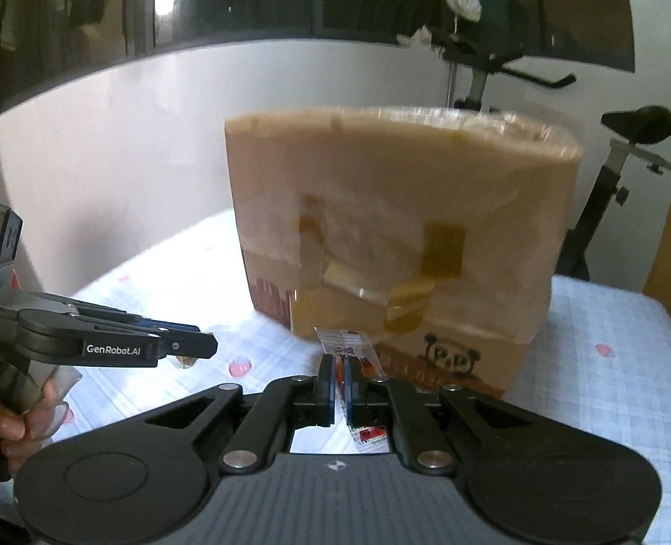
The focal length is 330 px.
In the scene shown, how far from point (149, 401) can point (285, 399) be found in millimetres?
263

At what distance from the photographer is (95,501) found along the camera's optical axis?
33 millimetres

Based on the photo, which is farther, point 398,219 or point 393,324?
point 393,324

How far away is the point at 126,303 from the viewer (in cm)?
41.7

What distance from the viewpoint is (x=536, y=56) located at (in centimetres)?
100.3

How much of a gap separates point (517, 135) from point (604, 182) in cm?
86.1

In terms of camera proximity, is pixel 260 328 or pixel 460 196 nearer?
pixel 460 196

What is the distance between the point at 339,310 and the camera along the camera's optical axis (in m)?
0.273

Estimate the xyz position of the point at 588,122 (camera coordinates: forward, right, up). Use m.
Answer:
(0.837, 0.905, 0.545)

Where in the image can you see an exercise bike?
(623, 157)

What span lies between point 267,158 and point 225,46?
104.0cm

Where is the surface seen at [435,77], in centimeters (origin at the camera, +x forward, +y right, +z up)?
(134.4, 48.1, 93.9)

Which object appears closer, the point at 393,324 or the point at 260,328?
the point at 393,324

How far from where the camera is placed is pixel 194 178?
109.8 centimetres

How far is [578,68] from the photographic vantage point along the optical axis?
782 millimetres

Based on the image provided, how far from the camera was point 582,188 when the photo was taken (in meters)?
0.944

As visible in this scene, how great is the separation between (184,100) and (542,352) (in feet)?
3.990

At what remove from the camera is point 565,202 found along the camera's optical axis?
146 mm

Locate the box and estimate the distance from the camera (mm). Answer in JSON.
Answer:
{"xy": [402, 219], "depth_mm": 212}
